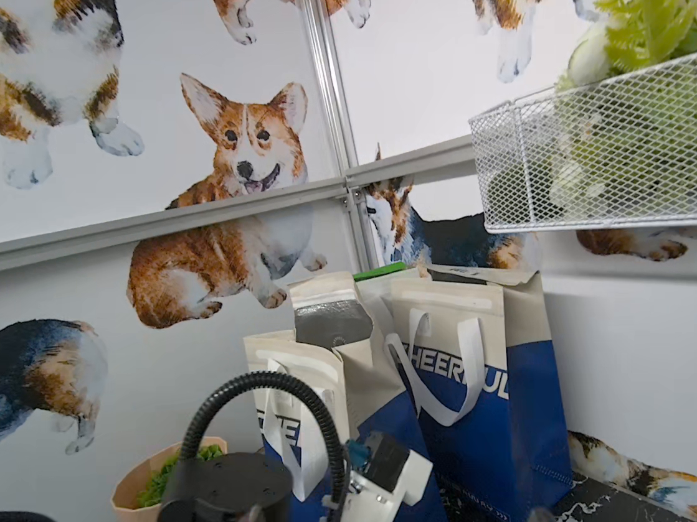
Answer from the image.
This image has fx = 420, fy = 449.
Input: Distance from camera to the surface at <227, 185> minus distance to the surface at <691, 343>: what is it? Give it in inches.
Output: 11.8
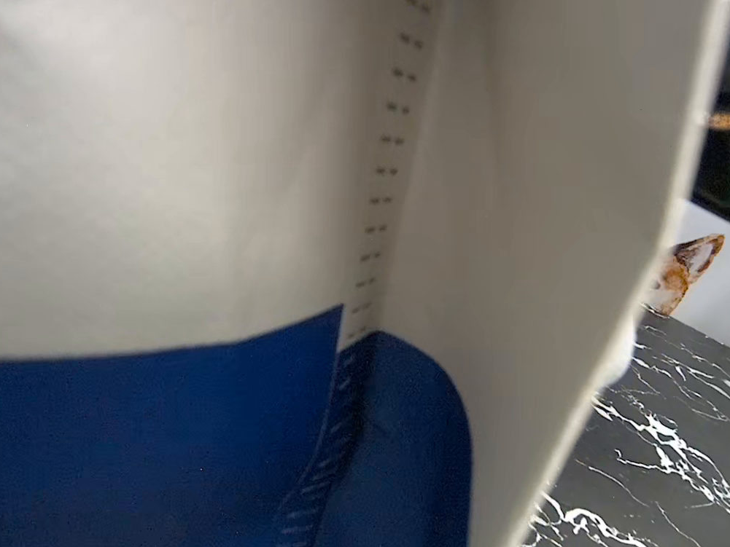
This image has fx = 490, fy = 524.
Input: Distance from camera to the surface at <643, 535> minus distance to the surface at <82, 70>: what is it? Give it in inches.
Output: 9.1
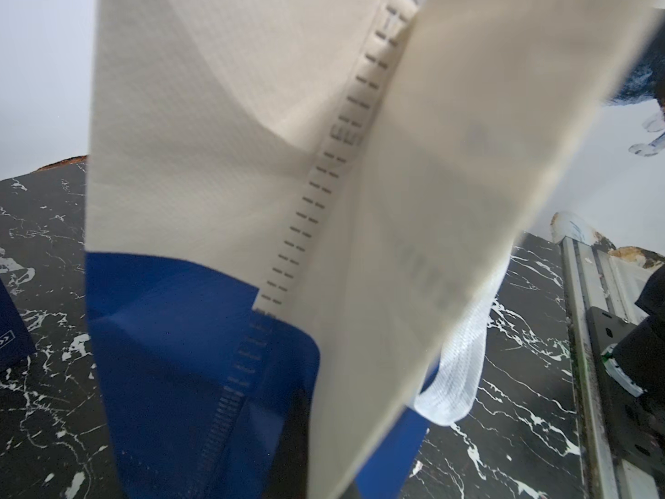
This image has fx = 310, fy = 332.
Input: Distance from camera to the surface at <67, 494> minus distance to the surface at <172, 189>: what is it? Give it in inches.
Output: 4.9
